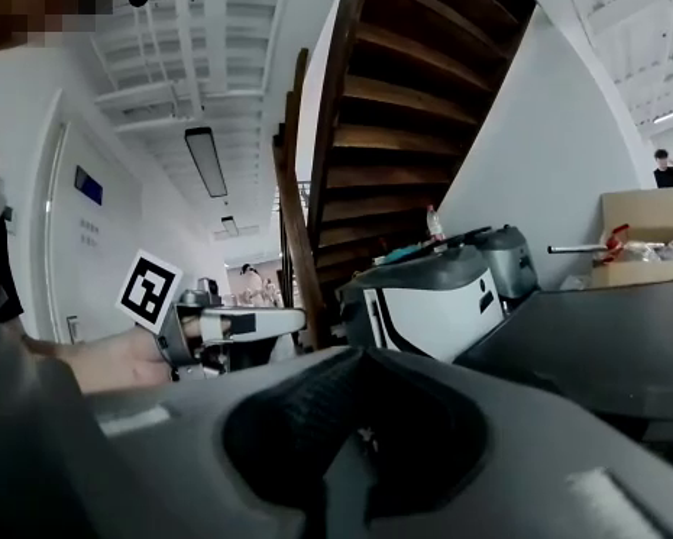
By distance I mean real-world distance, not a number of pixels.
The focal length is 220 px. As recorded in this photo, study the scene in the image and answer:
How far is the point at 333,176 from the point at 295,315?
1298 mm

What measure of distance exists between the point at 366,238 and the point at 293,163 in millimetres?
919

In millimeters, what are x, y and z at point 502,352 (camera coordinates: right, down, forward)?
(375, 205, 412)

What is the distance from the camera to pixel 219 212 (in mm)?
3782

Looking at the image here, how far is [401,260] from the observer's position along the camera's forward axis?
0.918 meters

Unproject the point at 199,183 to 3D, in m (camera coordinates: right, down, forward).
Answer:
(-1.918, -1.119, 2.641)

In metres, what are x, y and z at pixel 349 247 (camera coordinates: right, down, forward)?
(0.126, -0.220, 2.144)

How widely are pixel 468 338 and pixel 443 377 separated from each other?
29.61 inches

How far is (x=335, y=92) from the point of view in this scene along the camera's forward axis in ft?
2.791

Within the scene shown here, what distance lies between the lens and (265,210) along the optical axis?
4283 millimetres

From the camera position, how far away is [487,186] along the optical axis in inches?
57.69

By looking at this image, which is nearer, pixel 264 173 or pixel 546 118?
pixel 546 118

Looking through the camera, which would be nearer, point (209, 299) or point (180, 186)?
point (209, 299)

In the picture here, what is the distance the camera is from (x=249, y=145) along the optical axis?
83.62 inches

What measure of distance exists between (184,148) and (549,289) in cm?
359.3

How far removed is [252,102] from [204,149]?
0.574 m

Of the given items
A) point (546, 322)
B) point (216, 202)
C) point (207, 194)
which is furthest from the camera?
point (216, 202)

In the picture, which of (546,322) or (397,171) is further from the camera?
(397,171)

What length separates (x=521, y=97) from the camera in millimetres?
948

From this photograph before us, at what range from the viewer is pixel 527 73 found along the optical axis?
32.38 inches

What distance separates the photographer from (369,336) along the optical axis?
96.0 centimetres

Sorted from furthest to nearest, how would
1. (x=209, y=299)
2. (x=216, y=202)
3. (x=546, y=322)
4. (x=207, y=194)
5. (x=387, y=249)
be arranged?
1. (x=216, y=202)
2. (x=207, y=194)
3. (x=387, y=249)
4. (x=546, y=322)
5. (x=209, y=299)

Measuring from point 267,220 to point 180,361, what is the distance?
508.8 cm
